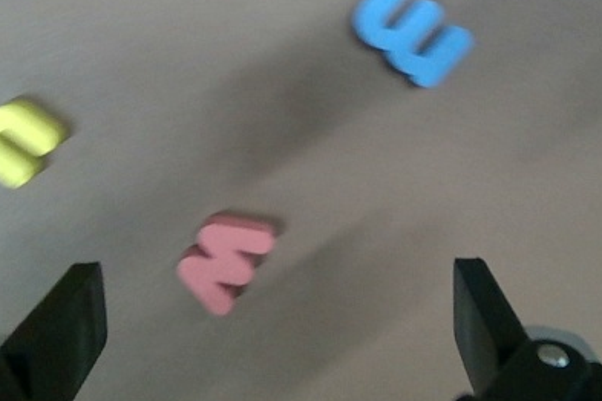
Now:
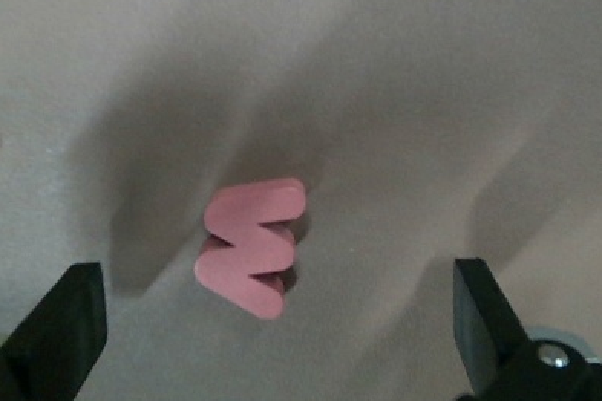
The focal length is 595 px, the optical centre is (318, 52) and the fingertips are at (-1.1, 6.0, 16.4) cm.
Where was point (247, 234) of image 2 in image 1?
[222, 254]
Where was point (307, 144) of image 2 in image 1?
[286, 205]
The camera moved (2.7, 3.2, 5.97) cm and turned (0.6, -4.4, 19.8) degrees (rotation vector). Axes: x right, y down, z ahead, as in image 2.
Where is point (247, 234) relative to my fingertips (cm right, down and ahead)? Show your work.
Match in image 1: (222, 254)
Lens distortion: small
Corrected for the turn = (222, 254) rotated by (-0.6, 4.4, -19.8) degrees = (342, 273)
Parallax in x = 342 - 247 = 95 px
Pixels from centre = 342 - 318 = 24 px
Depth = (focal length · move right - pixels from centre · move ahead) / parallax = (595 · 2.7 - 24 · 5.97) / 95 = (1606.5 - 143.28) / 95 = 1463.22 / 95 = 15.4 cm
Right of the camera = (x - centre x) · depth / focal length = (247 - 318) · 15.4 / 595 = -1.8 cm
Down from the camera = (y - centre y) · depth / focal length = (234 - 52) · 15.4 / 595 = 4.7 cm
From the fingertips = (right, down, depth) - fingertips = (-1.8, 4.7, 15.4) - (-1.1, 6.0, 16.4) = (-0.7, -1.3, -1.0) cm
If I closed now, would that point be between the fingertips? maybe
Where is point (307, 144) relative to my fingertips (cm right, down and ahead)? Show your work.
Match in image 1: (286, 205)
Lens distortion: small
Corrected for the turn = (286, 205) rotated by (-0.6, 4.4, -19.8) degrees = (386, 206)
Parallax in x = 386 - 307 = 79 px
Pixels from centre = 386 - 318 = 68 px
Depth = (focal length · move right - pixels from centre · move ahead) / parallax = (595 · 2.7 - 68 · 5.97) / 79 = (1606.5 - 405.96) / 79 = 1200.54 / 79 = 15.2 cm
Right of the camera = (x - centre x) · depth / focal length = (307 - 318) · 15.2 / 595 = -0.3 cm
Down from the camera = (y - centre y) · depth / focal length = (144 - 52) · 15.2 / 595 = 2.4 cm
From the fingertips = (right, down, depth) - fingertips = (-0.3, 2.4, 15.2) - (-1.1, 6.0, 16.4) = (0.8, -3.6, -1.2) cm
If I closed now, would that point be between the fingertips? no
